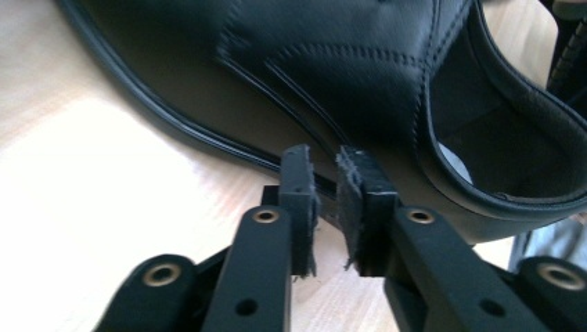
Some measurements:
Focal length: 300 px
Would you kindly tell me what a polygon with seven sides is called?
A heptagon
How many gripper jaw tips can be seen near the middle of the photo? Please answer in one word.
Two
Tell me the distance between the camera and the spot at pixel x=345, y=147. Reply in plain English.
The image puts the spot at pixel x=345, y=147 at a depth of 97 mm.
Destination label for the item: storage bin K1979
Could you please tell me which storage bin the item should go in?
Bin K1979
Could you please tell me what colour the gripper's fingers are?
Black
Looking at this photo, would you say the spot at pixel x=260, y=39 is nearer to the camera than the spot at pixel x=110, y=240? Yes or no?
yes
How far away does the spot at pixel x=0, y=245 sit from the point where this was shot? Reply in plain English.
The spot at pixel x=0, y=245 has a depth from the camera of 113 mm.
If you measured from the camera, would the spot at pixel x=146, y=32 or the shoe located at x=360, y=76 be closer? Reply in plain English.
Looking at the spot at pixel x=146, y=32 and the shoe located at x=360, y=76, what sits nearer the lens is the shoe located at x=360, y=76.
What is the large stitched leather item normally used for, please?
Wearing on the foot
